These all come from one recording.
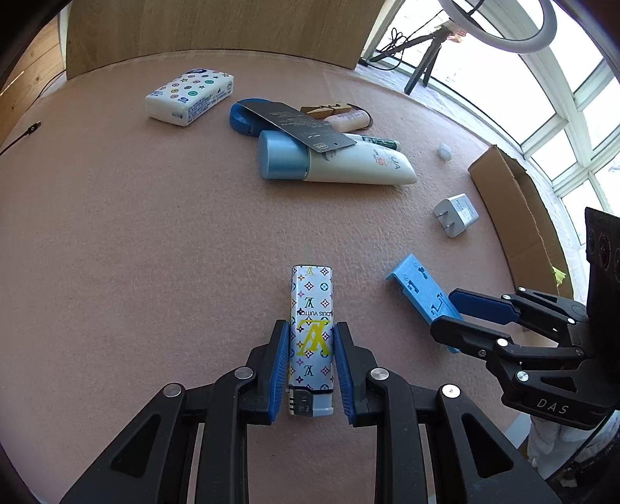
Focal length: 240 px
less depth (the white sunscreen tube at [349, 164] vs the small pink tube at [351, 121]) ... the white sunscreen tube
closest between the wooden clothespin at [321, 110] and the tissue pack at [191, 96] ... the tissue pack
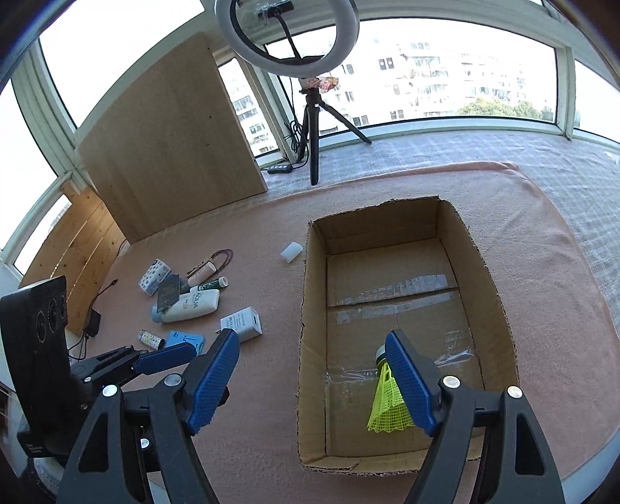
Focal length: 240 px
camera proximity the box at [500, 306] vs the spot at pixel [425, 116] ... the box at [500, 306]
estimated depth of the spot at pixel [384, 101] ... 18.1 in
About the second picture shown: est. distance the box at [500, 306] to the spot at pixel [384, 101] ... 21.3 in
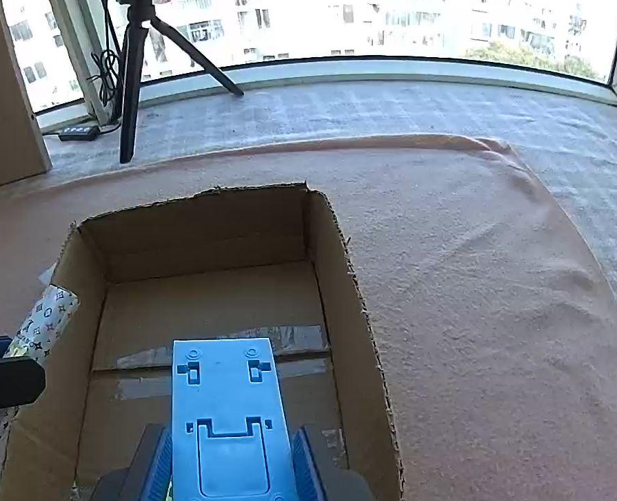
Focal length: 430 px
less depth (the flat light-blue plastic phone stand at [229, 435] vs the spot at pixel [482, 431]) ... the flat light-blue plastic phone stand at [229, 435]
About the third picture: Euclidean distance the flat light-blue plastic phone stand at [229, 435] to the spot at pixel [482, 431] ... 6.6 in
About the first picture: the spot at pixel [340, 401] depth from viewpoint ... 4.9 in
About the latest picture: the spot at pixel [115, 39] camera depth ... 18.5 in
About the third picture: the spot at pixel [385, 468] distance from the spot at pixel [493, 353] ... 5.4 in
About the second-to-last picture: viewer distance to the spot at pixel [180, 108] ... 14.5 in
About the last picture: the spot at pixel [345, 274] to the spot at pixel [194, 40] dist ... 18.8 in
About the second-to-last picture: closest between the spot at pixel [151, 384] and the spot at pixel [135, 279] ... the spot at pixel [151, 384]
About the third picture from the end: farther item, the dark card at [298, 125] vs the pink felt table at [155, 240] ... the dark card
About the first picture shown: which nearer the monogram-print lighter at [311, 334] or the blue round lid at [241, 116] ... the monogram-print lighter
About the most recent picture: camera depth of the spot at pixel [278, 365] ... 9.6 in
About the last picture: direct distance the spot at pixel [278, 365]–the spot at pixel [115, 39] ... 18.7 in
